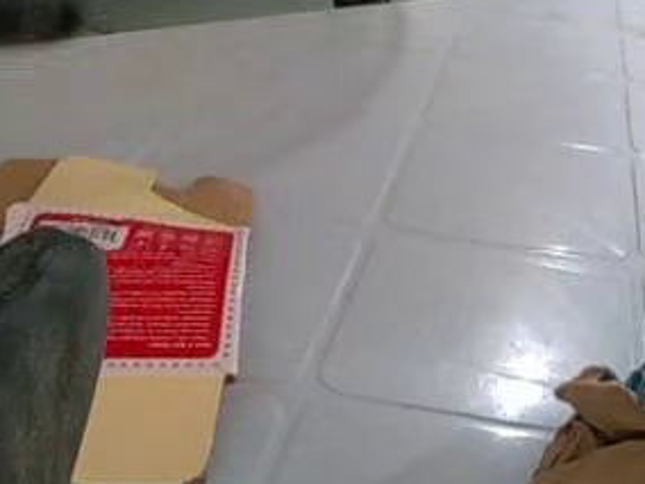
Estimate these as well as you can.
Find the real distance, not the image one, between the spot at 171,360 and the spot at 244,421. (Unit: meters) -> roughly 0.029 meters
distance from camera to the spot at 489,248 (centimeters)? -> roughly 37.1 centimeters
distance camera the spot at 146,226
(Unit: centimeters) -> roughly 32.8 centimeters
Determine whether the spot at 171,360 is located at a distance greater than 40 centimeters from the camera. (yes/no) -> no
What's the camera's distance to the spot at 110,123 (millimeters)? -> roughly 427 millimeters
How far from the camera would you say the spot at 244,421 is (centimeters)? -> roughly 26.9 centimeters
